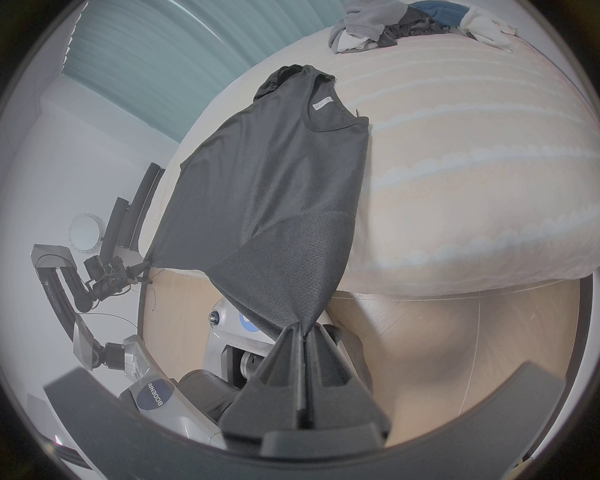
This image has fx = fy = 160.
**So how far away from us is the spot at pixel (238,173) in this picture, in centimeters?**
about 25.5 cm

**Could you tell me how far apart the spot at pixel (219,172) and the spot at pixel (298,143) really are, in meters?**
about 0.193 m

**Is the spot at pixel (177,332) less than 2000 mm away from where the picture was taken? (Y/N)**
Y

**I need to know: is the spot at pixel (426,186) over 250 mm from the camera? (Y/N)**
N

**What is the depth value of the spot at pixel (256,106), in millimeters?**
about 311 mm

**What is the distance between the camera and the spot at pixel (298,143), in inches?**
about 7.7 in

